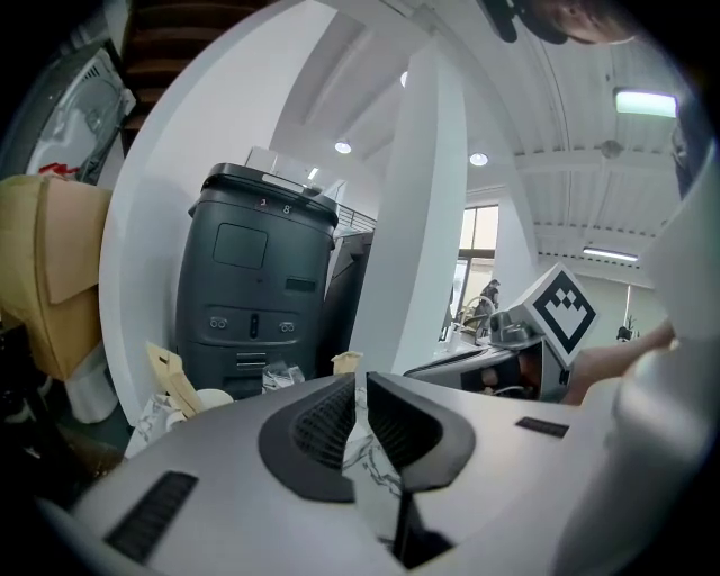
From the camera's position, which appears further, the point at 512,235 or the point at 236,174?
the point at 512,235

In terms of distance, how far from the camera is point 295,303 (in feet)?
1.92

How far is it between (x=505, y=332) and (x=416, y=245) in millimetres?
349

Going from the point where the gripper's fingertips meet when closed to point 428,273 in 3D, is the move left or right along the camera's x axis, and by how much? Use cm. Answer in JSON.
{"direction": "right", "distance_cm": 18.4}

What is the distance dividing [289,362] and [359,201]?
19.045 ft

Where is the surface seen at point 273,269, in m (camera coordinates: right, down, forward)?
(-0.279, -0.065, 0.520)

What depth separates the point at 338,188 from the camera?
17.226 feet

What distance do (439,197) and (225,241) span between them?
645 mm

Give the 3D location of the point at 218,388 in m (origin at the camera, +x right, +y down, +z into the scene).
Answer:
(-0.494, 0.352, 0.446)

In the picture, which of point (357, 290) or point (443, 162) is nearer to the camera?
point (443, 162)

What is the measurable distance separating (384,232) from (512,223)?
559.6 cm

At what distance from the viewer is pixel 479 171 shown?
3749mm

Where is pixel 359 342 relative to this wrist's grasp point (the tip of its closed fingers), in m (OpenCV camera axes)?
(-0.007, 0.141, 0.492)

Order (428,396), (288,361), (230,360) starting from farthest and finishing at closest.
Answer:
(288,361)
(230,360)
(428,396)

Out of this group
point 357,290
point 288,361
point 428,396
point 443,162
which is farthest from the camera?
point 357,290

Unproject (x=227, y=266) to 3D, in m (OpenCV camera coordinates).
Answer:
(-0.397, -0.070, 0.437)

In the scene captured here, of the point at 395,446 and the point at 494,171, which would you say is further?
the point at 494,171

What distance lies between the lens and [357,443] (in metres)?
0.25

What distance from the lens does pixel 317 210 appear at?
0.57m

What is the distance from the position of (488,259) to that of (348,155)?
5557 mm

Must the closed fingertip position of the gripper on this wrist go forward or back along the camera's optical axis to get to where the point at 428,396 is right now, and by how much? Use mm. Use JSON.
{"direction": "back", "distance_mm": 40}

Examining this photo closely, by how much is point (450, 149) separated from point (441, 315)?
1.877 feet

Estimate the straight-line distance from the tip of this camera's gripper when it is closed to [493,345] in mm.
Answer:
143

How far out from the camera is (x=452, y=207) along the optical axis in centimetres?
47.2

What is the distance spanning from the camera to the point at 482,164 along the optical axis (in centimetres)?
345.7

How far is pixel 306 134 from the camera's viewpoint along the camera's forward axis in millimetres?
3736

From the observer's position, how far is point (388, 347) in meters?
0.47
